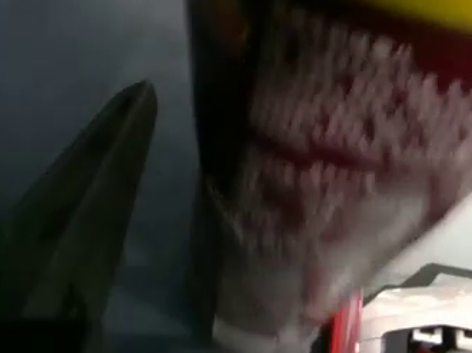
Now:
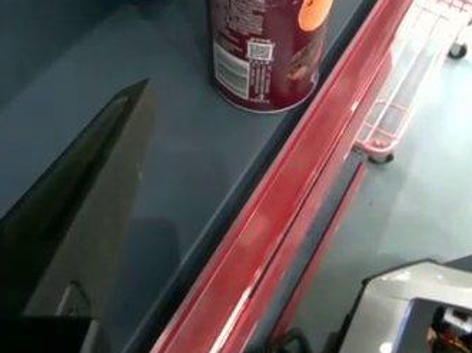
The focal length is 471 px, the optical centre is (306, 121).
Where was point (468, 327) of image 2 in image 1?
[436, 339]
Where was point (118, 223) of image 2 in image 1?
on the gripper
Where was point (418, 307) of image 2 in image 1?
[390, 340]
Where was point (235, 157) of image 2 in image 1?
out of view
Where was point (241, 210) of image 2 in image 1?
out of view
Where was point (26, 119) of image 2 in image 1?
out of view
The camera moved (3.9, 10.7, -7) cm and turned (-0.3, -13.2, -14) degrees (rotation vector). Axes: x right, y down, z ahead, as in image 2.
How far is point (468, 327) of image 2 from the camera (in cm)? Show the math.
In image 1: (436, 339)
Lens distortion: small
Corrected for the turn = (436, 339) rotated by (0.3, 13.2, 14) degrees = (497, 395)
Disparity in y = 395 - 327 = 68 px
Pixels from centre = 395 - 121 = 274 px
Depth = (focal length * move down - pixels from centre * move ahead) / disparity = (471 * 10.7 - 274 * (-7)) / 68 = (5039.7 - (-1918)) / 68 = 6957.7 / 68 = 102.3 cm
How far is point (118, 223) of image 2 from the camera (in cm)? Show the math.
In image 1: it moves with the camera, so can't triangulate
Depth by eye: about 9.6 cm
